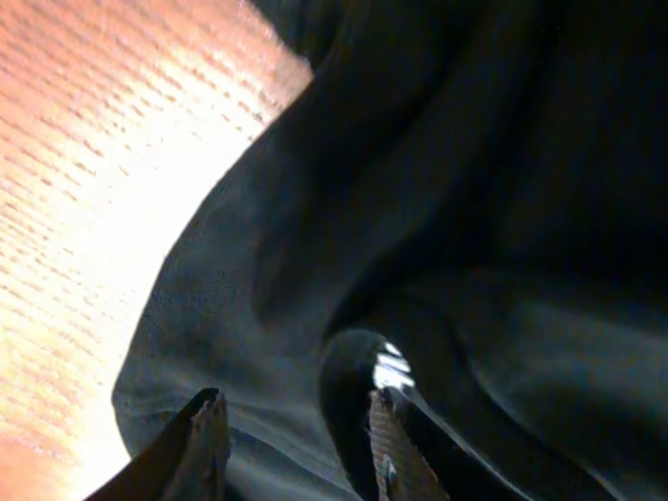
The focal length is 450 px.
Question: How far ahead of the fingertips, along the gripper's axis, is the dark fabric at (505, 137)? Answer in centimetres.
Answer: 2.1 centimetres ahead.

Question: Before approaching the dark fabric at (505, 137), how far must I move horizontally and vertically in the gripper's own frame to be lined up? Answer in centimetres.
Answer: You'd move 4.2 centimetres to the right and 5.3 centimetres up.

